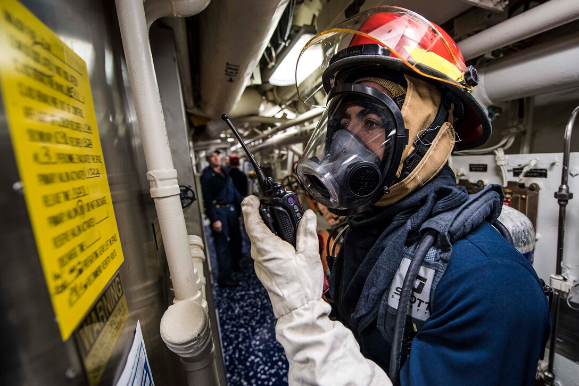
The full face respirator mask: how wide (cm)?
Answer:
15.3
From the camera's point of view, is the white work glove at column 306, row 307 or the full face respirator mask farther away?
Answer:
full face respirator mask
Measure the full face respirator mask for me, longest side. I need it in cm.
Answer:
21.9
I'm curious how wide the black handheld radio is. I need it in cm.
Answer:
5.7
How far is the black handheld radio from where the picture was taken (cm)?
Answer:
46.7
